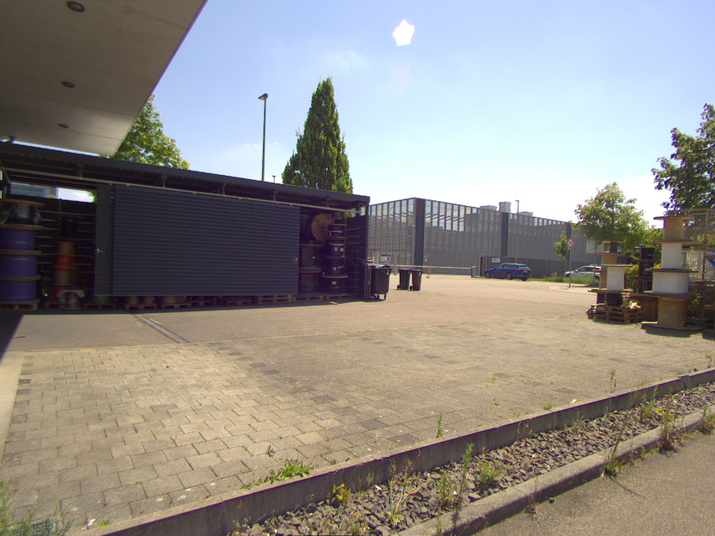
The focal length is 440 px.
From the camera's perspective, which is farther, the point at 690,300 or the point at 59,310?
the point at 690,300

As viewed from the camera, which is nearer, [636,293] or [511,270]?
[636,293]

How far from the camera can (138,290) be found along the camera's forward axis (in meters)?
11.3

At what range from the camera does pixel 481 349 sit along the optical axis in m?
7.03

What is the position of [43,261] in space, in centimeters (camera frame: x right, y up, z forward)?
(-978, 19, 1319)

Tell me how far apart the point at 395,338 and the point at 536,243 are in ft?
224

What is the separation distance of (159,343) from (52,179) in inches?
403

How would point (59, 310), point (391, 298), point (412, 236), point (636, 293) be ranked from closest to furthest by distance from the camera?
1. point (59, 310)
2. point (636, 293)
3. point (391, 298)
4. point (412, 236)

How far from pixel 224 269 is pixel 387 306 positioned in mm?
4836

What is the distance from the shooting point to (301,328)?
8304 mm

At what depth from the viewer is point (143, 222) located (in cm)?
1124

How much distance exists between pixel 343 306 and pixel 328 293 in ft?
11.1

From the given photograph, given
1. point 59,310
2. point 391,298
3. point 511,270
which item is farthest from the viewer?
point 511,270

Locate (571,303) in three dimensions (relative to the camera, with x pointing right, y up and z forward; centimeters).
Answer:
(721, -117, 1526)

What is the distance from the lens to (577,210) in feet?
106

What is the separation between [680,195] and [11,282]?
25.3m

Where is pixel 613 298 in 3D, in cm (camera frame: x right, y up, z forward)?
(691, -79, 1228)

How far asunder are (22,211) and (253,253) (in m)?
5.77

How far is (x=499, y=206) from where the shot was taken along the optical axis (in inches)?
2889

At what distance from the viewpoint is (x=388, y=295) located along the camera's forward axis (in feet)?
52.5

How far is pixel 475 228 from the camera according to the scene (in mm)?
61606

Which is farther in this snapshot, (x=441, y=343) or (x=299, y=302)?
(x=299, y=302)

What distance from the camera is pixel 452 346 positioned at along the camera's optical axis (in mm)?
7009
